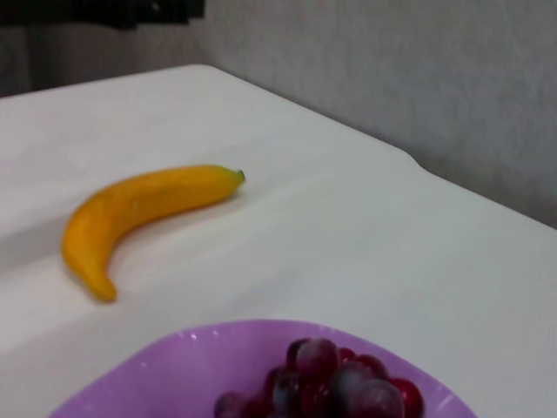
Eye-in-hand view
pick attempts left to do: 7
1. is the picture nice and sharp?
no, it's a bit soft and blurry overall.
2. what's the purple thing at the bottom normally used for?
it's normally used for holding or serving food.
3. Quick check: how far is point (138, 58) from the banana at pixel (131, 209)?
669 millimeters.
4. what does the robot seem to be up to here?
probably moving fruit around
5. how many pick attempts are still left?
7 pick attempts
6. Which would the camera see as farther away: the banana at pixel (131, 209) or point (460, 112)?
Point (460, 112).
